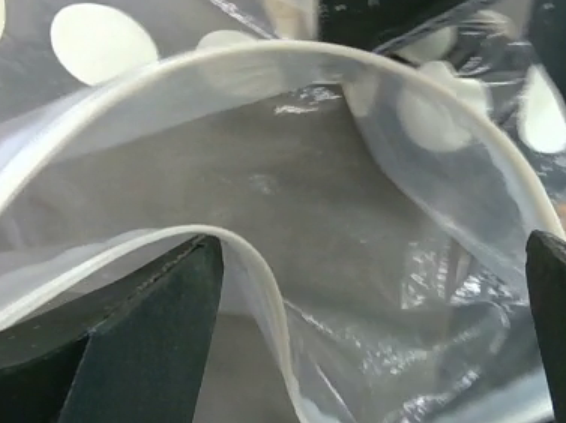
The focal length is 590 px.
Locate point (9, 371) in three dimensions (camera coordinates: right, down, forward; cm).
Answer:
(-3.1, 1.8, 7.3)

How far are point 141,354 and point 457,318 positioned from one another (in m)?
0.127

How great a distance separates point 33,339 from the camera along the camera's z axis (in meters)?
0.089

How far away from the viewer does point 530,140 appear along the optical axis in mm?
178

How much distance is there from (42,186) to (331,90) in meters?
0.107

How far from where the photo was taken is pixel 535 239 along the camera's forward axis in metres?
0.136

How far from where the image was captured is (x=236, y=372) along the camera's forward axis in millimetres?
195

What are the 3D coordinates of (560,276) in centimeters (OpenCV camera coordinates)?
(5.7, 1.4, 11.5)

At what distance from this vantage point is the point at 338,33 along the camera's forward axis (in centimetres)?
18.0

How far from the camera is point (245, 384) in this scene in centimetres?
19.4

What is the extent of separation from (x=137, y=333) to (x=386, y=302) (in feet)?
0.381

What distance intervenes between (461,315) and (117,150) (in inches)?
5.29

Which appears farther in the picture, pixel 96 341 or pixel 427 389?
pixel 427 389

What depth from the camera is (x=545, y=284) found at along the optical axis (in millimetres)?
125

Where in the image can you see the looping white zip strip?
[255,74]

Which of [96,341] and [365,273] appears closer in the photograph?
[96,341]

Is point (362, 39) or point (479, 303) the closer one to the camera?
point (362, 39)

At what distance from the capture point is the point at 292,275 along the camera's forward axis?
20.5cm
